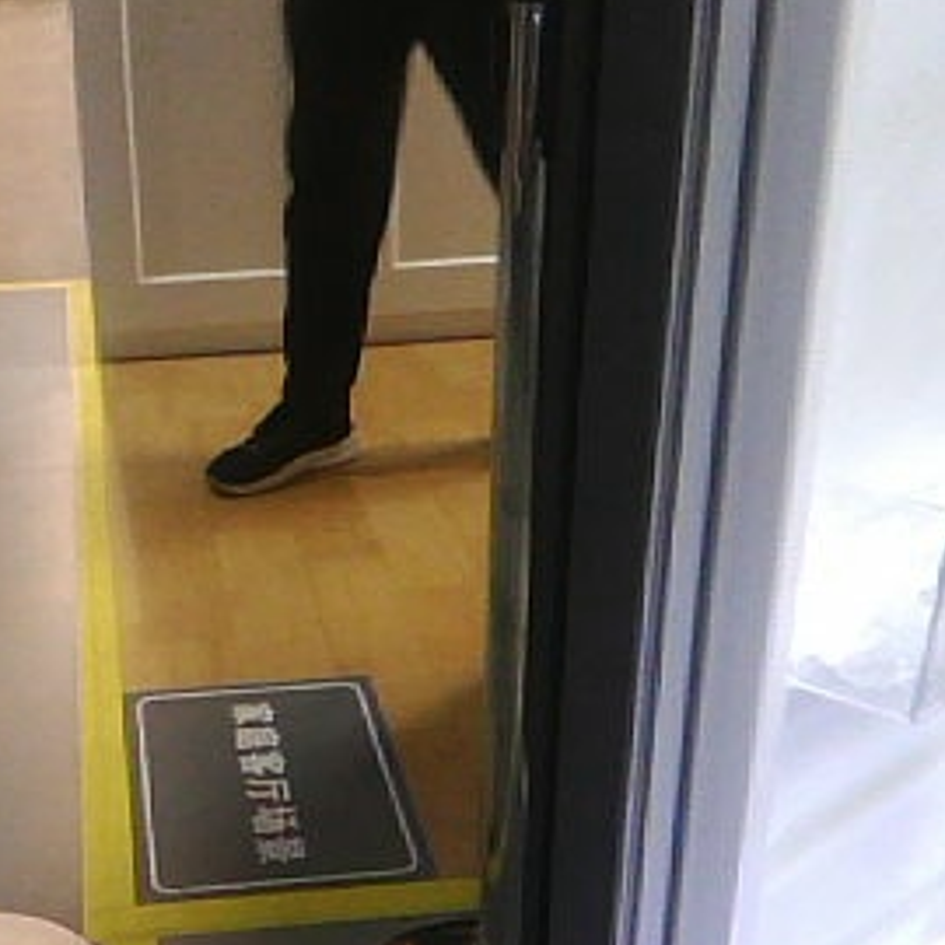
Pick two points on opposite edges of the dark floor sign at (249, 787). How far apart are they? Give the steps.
True size ≈ 28.7 cm
Opposite edges: (141, 796), (399, 776)
Size in pixels = √((399 - 141)² + (796 - 776)²) = 259 px
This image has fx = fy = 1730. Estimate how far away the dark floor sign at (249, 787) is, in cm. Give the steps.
Distance = focal length · true size / size in pixels = 1730 · 28.7 / 259 = 191.7 cm
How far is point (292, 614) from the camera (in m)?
2.292
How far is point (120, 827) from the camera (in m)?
1.851
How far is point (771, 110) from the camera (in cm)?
56.5
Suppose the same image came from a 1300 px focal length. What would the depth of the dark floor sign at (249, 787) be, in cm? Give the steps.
Distance = focal length · true size / size in pixels = 1300 · 28.7 / 259 = 144.1 cm
